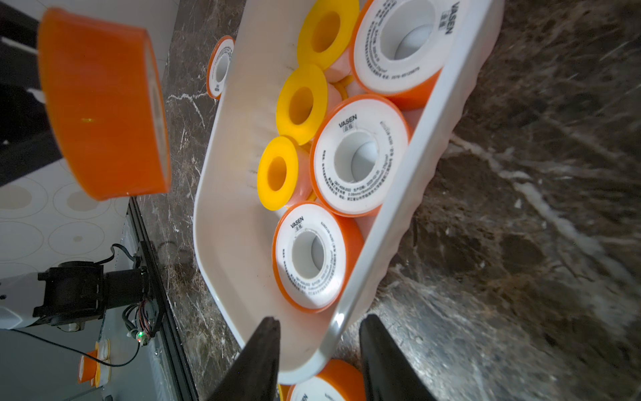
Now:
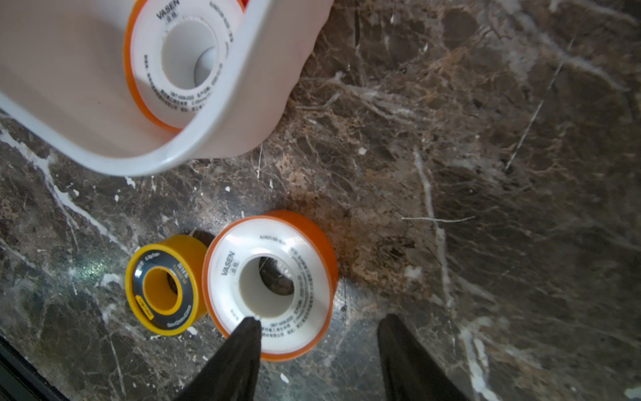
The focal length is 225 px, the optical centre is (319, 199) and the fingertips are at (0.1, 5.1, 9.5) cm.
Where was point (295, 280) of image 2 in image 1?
out of view
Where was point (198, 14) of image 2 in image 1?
[313, 229]
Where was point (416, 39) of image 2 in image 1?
[472, 254]
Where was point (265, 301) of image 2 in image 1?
out of view
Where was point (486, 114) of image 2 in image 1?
[564, 357]
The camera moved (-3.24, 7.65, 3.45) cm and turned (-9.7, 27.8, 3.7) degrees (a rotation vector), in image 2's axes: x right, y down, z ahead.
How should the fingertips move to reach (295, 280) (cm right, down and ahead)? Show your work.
In image 1: out of view, so can't triangulate
Depth by eye ≈ 11.4 cm
Right of the camera ≈ -1.2 cm
Down from the camera ≈ 3.9 cm
From the fingertips = (right, down, depth) − fingertips = (-1.2, 3.9, 11.4) − (0.1, 5.1, 9.5) = (-1.3, -1.2, 1.9) cm
Would closing now pinch that exact spot? no
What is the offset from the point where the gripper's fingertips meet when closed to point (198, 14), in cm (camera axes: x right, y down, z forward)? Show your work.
In image 1: (313, 229)
Lens distortion: small, but non-square pixels can throw off triangulation
Depth by eye ≈ 10.8 cm
Right of the camera ≈ -5.9 cm
Down from the camera ≈ -8.3 cm
From the fingertips = (right, down, depth) − fingertips = (-5.9, -8.3, 10.8) − (0.1, 5.1, 9.5) = (-6.0, -13.4, 1.3) cm
Would closing now pinch that exact spot? no
